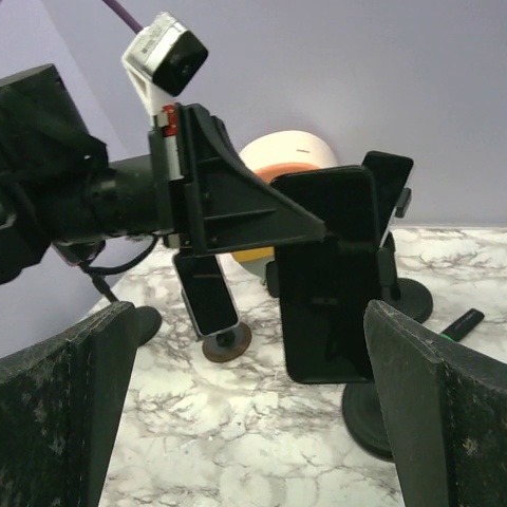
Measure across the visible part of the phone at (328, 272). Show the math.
Physical size ≈ 14.5 cm
Edge pixels: (324, 169), (333, 382)
Size in the image = sqrt((333 - 324)^2 + (382 - 169)^2) = 213 px
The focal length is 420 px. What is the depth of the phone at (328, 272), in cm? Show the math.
Depth = focal length * physical size / size in the image = 420 * 14.5 / 213 = 28.6 cm
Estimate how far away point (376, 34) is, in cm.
66.0
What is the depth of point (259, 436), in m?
0.583
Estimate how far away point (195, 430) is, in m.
0.623
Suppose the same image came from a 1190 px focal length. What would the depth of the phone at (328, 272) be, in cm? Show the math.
Depth = focal length * physical size / size in the image = 1190 * 14.5 / 213 = 81.0 cm
